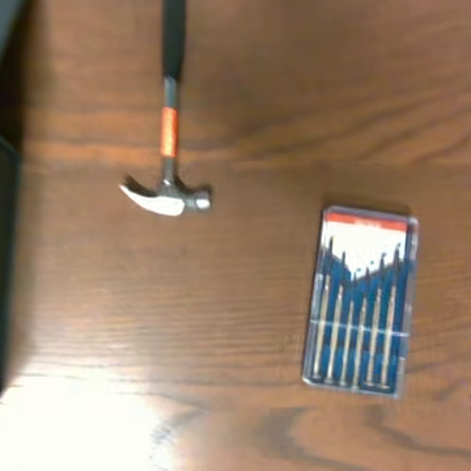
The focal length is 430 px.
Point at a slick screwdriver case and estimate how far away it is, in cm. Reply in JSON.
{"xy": [364, 280], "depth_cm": 31.9}
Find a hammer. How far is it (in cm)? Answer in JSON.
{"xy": [174, 200], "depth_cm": 32.2}
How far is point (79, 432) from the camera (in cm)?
30.7
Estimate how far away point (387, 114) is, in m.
0.336
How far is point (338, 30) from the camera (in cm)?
34.1
